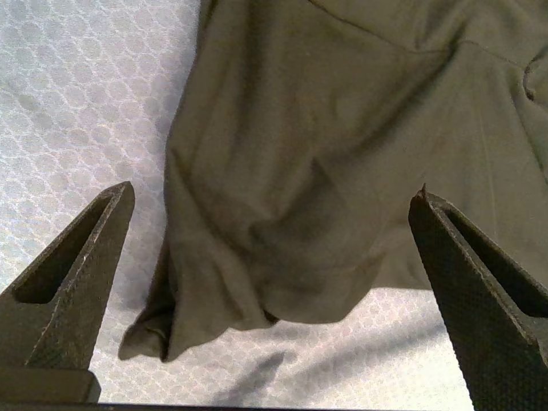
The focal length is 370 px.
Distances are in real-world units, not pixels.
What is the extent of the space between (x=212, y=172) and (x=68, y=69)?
0.223 ft

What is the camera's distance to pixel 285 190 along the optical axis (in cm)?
17.5

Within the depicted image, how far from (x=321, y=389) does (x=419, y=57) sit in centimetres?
18.9

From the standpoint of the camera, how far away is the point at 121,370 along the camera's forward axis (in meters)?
0.172

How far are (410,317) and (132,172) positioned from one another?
0.597ft

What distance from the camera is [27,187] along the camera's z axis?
13.8 cm

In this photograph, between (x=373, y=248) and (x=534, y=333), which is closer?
(x=534, y=333)

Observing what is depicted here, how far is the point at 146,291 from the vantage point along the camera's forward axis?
0.167 m

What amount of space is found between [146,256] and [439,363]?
7.95 inches

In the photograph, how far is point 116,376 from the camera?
0.172 meters

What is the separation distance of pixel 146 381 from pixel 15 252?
0.088 m

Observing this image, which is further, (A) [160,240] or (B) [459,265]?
(A) [160,240]

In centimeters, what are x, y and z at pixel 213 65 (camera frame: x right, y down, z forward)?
(-2.5, -5.7, 15.2)

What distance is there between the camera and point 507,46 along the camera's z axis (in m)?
0.213

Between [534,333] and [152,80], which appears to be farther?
[152,80]

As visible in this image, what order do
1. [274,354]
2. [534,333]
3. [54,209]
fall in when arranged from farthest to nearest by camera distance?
[274,354] → [54,209] → [534,333]

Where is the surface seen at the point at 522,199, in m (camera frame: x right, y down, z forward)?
(0.149, -0.003, 0.234)

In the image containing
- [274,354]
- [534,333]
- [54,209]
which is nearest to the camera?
[534,333]

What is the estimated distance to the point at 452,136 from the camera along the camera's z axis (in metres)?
0.208

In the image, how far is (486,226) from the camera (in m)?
0.228

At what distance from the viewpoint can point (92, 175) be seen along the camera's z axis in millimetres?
146

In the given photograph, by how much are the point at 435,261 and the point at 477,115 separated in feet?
0.457

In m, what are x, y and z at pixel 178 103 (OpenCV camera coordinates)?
(-0.040, -0.042, 0.152)
